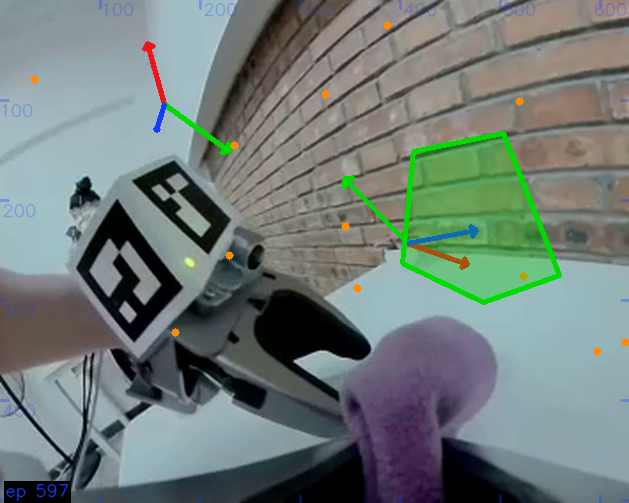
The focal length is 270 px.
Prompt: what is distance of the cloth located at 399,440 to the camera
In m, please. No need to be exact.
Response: Around 0.07 meters.

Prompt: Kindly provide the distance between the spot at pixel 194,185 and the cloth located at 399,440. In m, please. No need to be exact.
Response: Around 0.17 meters.

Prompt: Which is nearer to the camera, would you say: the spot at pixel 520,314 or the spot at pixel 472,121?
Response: The spot at pixel 520,314.

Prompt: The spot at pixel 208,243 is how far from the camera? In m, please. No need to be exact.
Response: Around 0.14 meters.

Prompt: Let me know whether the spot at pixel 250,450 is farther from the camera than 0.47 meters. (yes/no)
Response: No.

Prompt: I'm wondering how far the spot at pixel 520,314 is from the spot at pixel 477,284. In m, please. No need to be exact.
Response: Around 0.10 meters.

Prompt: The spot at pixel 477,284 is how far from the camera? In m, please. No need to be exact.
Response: Around 0.31 meters.

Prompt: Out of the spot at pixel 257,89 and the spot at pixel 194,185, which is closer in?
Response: The spot at pixel 194,185.

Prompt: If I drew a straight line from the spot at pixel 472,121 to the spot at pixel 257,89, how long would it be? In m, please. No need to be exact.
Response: Around 0.79 meters.

